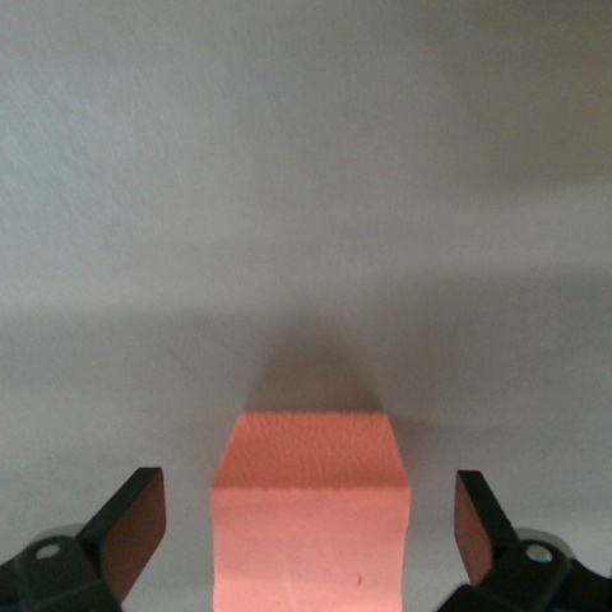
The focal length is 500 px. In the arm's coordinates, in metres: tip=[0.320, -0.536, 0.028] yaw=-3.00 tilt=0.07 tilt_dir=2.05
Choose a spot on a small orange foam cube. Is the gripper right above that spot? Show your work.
Small orange foam cube: pixel (307, 510)
Where the gripper would land: (309, 498)
Offset right in the image ≈ 0.001 m
Offset up in the image ≈ 0.010 m, ignoring height (the point only appears below the landing spot because of the viewpoint)
Image right, in the arm's axes = (cos(yaw), sin(yaw)) = (cos(-3.00), sin(-3.00)) = (-0.990, -0.141)
Image up, in the arm's axes = (-sin(yaw), cos(yaw)) = (0.141, -0.990)
Move = offset right * image right + offset up * image up = 0.001 * (-0.990, -0.141) + 0.010 * (0.141, -0.990) = (0.000, -0.010) m
New position = tip + move = (0.320, -0.536) + (0.000, -0.010) = (0.320, -0.546) m
Length of the move = sqrt(0.000^2 + (-0.010)^2) = 0.010 m
Lined up (within 0.02 m)? 0.010 < 0.02, so yes
